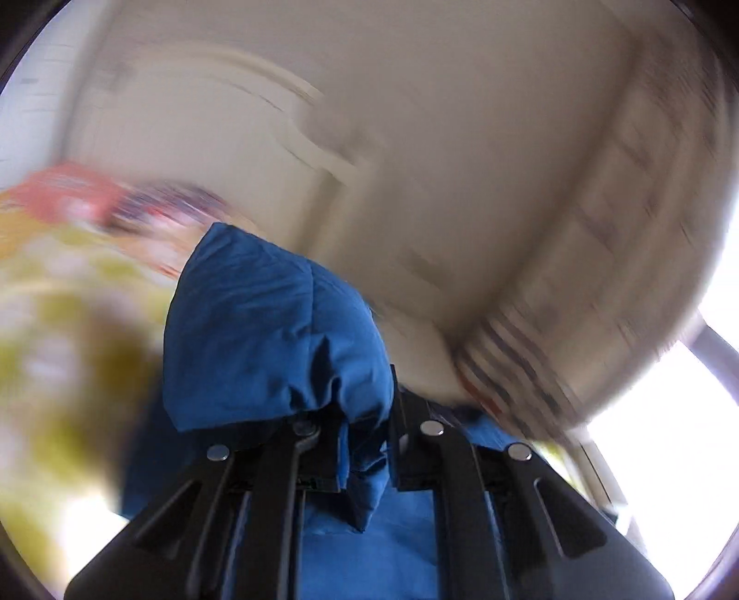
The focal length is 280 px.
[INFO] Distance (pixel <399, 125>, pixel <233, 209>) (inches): 25.0
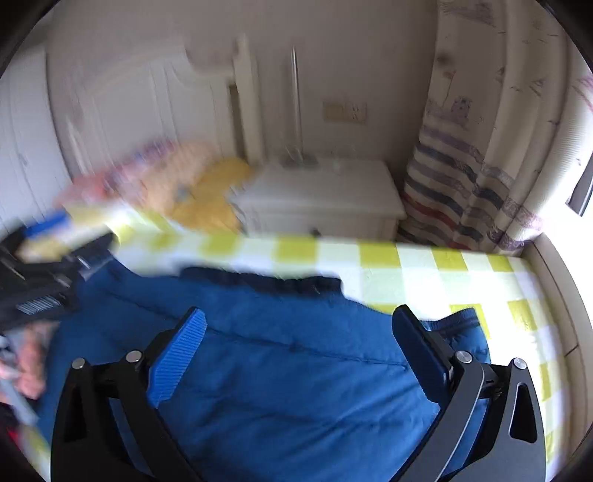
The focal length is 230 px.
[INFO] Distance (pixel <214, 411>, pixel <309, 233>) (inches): 24.8
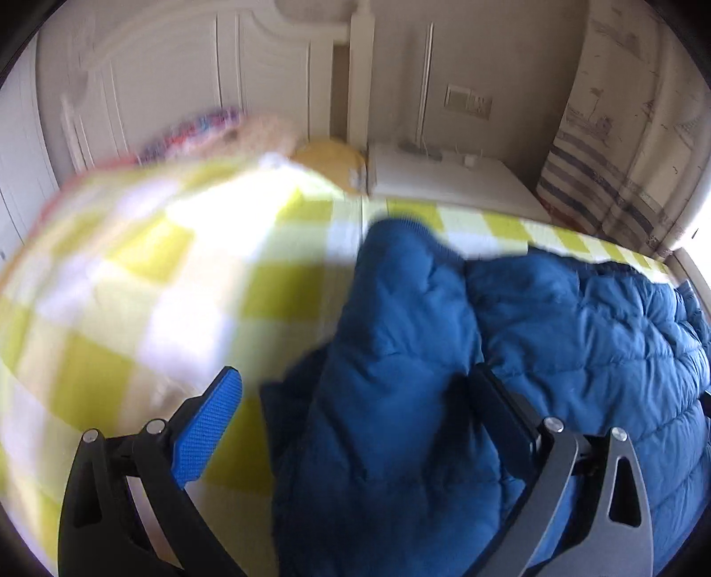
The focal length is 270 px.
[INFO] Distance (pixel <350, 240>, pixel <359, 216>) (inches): 1.5
